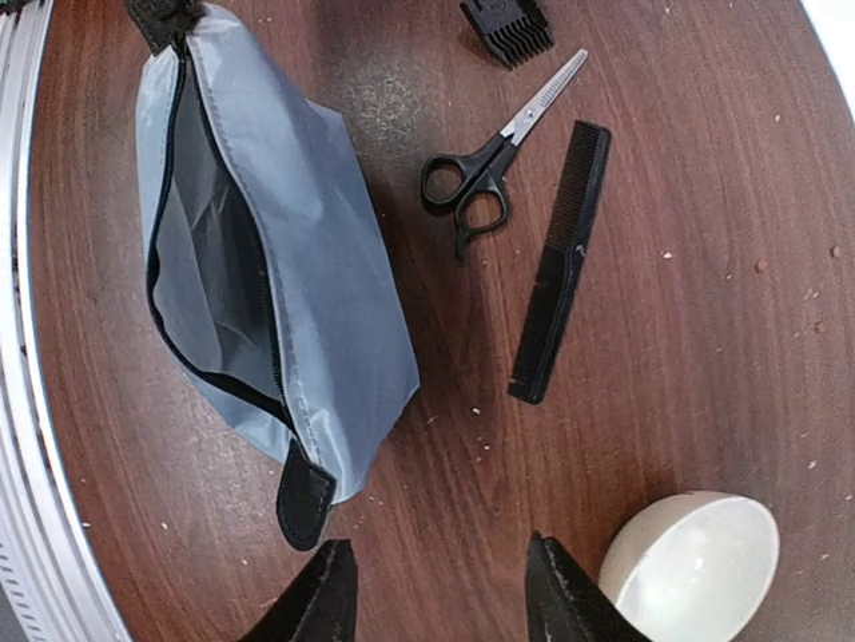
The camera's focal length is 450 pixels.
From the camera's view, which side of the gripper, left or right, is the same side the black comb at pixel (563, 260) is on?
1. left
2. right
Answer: 2.
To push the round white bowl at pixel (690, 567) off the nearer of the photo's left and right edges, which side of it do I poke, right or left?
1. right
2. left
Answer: 2.
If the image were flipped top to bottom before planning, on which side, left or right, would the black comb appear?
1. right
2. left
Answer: 1.
